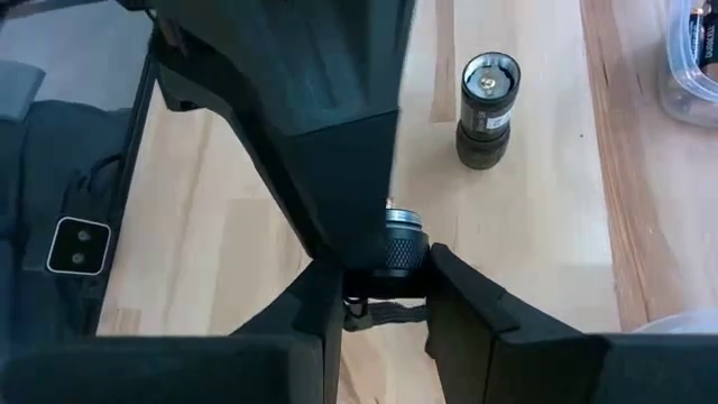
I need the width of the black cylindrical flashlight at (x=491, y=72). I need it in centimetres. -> 2.7 centimetres
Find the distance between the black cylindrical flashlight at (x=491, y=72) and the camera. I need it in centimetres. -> 18.7 centimetres
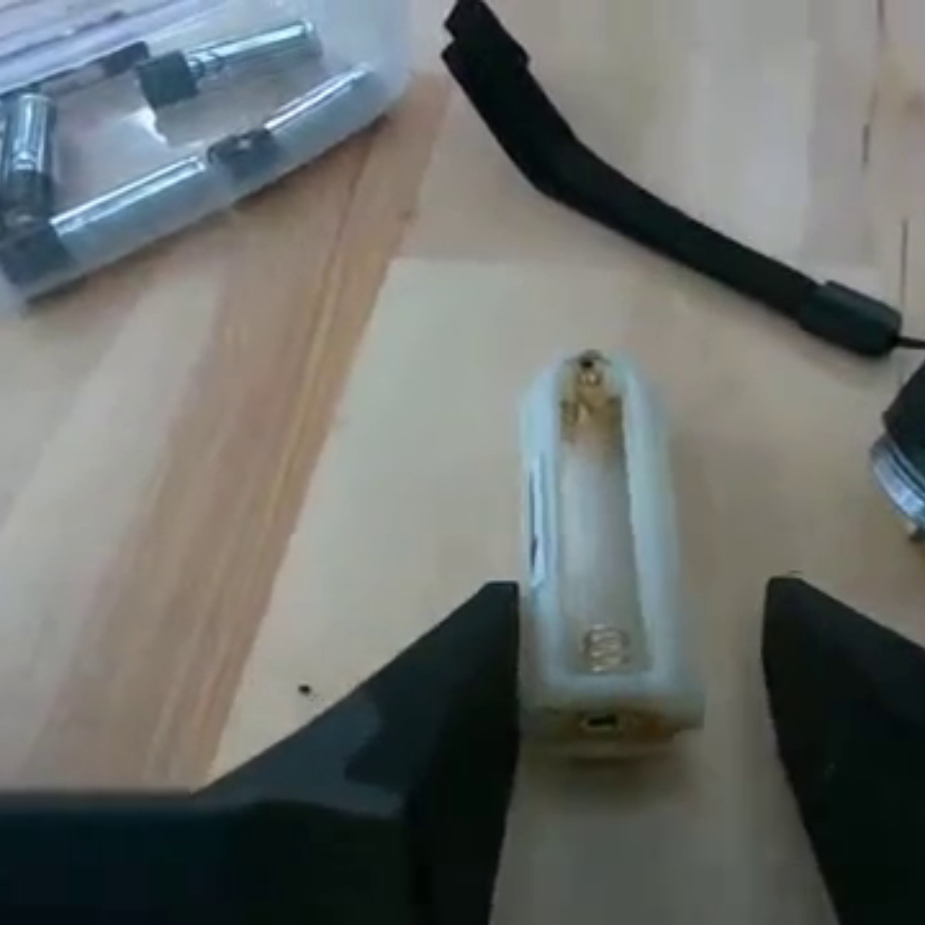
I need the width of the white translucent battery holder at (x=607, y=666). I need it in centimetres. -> 1.8 centimetres
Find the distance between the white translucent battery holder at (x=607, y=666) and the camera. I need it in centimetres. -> 9.5 centimetres
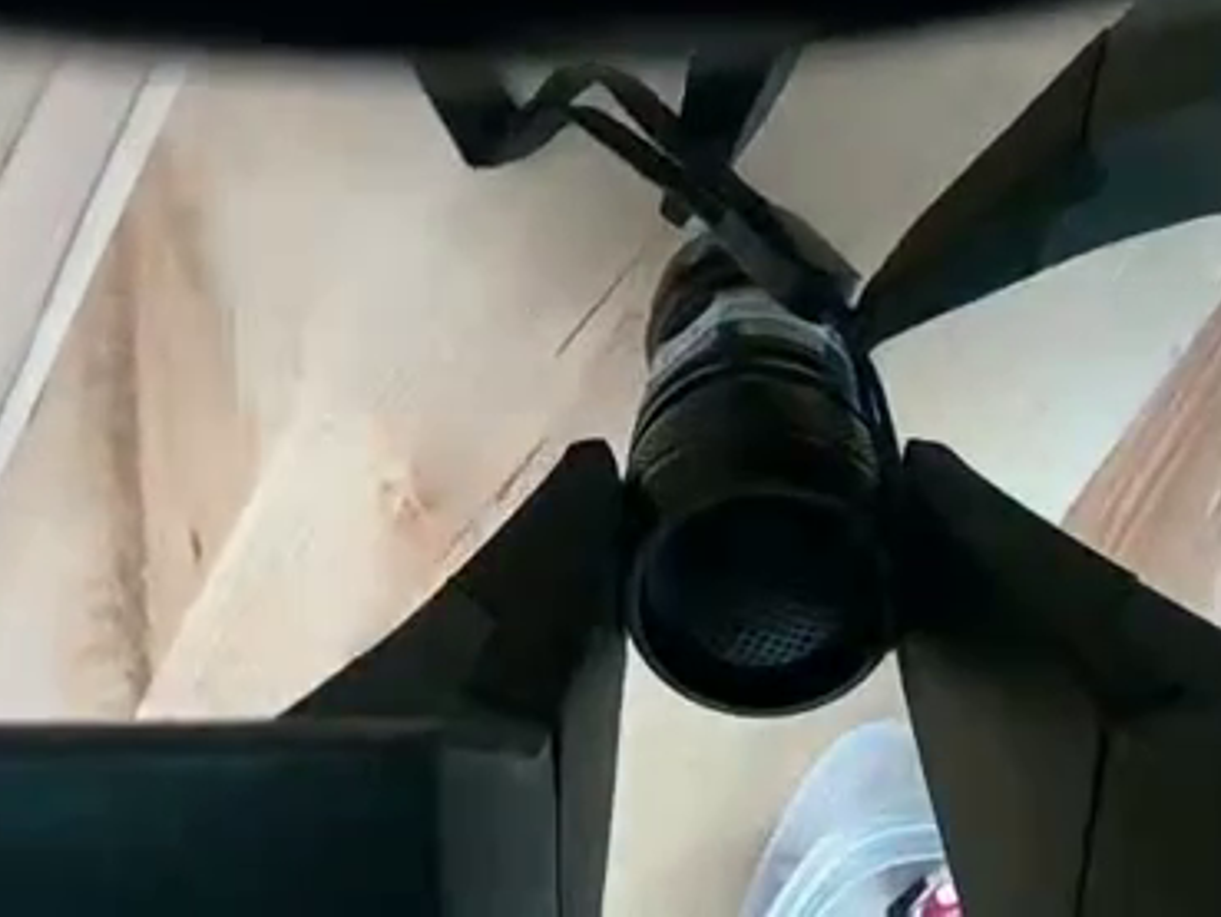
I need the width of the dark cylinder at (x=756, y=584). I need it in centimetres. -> 2.2 centimetres
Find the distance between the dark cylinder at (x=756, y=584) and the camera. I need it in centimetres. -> 9.4 centimetres
